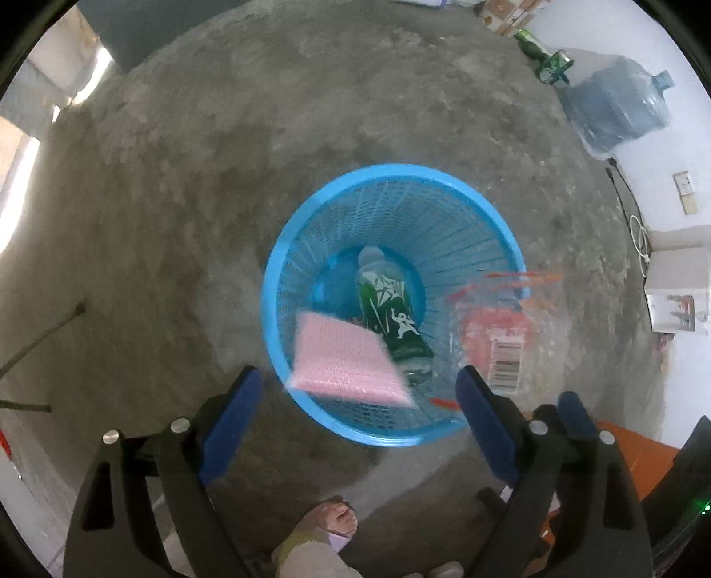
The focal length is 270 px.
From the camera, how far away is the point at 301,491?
0.336m

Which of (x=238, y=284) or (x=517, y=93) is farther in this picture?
(x=517, y=93)

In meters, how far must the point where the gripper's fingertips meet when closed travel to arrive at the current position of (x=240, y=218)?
0.287

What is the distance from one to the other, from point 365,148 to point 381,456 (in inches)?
17.99

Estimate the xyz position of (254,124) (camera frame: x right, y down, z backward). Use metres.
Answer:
(-0.153, -0.269, -0.329)

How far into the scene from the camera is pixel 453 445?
38.1 centimetres

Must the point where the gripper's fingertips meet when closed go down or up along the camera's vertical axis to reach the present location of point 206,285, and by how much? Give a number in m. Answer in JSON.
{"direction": "up", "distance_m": 0.055}

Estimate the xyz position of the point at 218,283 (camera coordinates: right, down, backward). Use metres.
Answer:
(-0.177, -0.023, -0.320)

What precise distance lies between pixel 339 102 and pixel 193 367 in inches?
17.87

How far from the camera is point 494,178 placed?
0.402m

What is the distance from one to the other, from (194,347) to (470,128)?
22.59 inches

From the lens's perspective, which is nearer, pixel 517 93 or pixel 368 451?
pixel 368 451

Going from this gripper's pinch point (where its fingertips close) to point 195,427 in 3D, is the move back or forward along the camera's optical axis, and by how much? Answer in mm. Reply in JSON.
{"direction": "back", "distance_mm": 67}

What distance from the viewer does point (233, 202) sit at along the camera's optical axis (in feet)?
1.061

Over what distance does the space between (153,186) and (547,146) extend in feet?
2.581

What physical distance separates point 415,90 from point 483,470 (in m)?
0.699

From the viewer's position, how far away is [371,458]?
356mm

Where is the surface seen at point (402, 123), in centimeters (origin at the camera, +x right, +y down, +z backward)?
(7.7, -28.8, -36.9)

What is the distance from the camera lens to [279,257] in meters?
0.192

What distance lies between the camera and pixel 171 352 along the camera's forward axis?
0.304 m

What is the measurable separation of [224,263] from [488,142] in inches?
19.43

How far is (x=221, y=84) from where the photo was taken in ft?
1.027

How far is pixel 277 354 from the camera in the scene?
196 mm

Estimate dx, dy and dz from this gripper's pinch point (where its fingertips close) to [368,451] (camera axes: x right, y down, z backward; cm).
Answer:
(1.9, 18.5, -22.5)

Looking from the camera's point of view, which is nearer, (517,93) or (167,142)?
(167,142)
